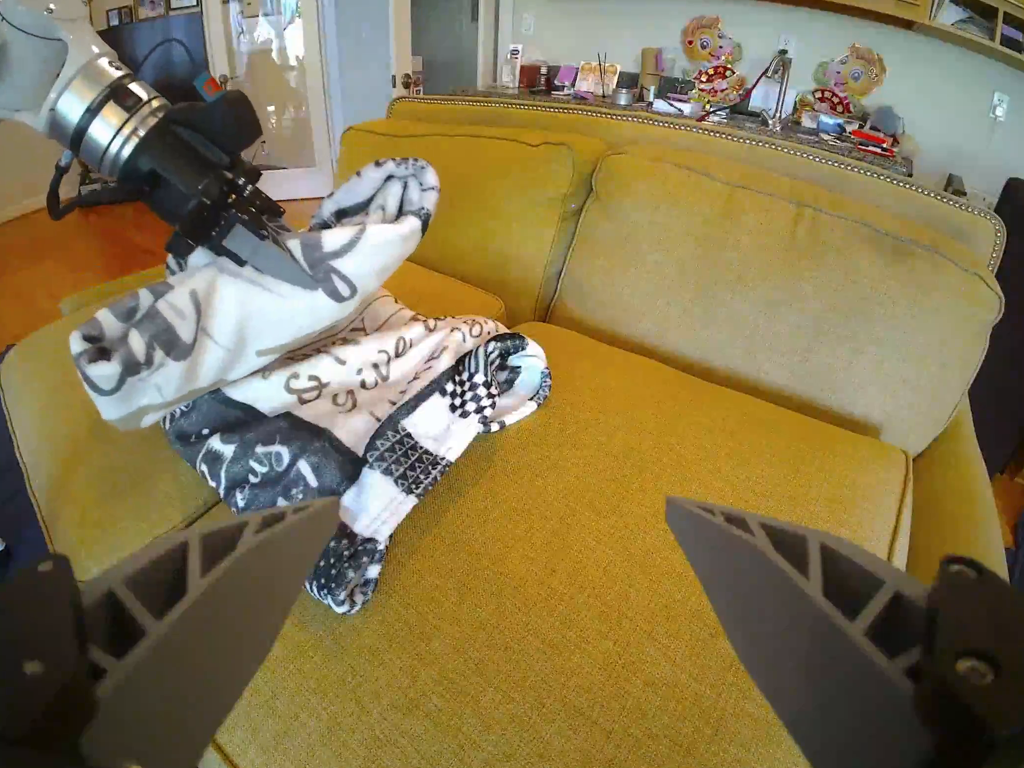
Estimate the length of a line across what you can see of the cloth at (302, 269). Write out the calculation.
Physical size ~ 31.7 cm
Edges: (83, 384), (436, 200)
Apparent size = sqrt((436 - 83)**2 + (384 - 200)**2) = 398 px
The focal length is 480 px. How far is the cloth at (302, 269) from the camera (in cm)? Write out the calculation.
Distance from the camera = focal length * physical size / apparent size = 480 * 31.7 / 398 = 38.2 cm
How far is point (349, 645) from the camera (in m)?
0.328
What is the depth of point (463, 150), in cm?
90.9
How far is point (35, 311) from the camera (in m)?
2.178
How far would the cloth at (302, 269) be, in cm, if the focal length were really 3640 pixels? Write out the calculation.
Distance from the camera = focal length * physical size / apparent size = 3640 * 31.7 / 398 = 289.9 cm
